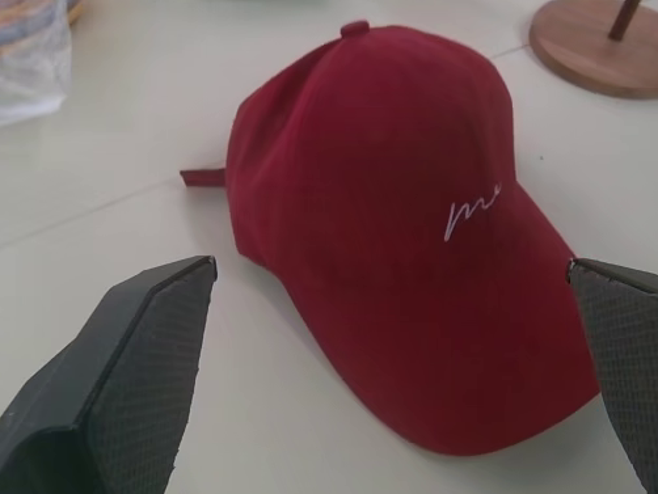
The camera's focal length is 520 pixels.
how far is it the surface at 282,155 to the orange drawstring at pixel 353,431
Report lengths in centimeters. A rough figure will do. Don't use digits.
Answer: orange drawstring not visible
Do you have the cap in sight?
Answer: yes
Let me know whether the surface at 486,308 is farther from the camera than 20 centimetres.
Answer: yes
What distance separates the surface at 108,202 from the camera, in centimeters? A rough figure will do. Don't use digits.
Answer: thirty-one centimetres
